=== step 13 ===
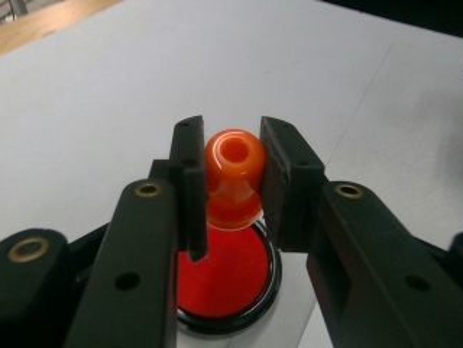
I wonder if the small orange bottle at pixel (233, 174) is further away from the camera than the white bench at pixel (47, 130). no
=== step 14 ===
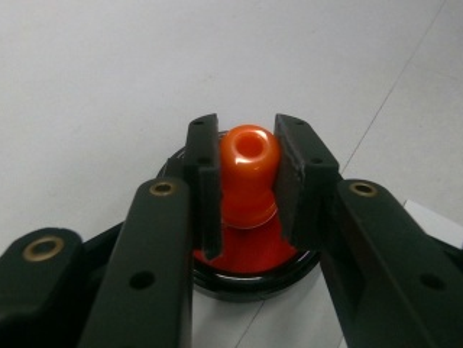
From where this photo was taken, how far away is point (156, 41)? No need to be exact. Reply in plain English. Estimated at 0.19m.
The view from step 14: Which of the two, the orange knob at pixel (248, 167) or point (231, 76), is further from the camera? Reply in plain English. It would be point (231, 76).
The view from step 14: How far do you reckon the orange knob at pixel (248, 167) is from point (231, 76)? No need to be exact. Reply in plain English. About 0.10m, straight-line.
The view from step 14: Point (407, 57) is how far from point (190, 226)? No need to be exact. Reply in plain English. That's roughly 0.19m.
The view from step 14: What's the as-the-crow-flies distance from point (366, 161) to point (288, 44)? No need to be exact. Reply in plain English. About 0.09m.
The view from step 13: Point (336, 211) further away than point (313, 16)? no
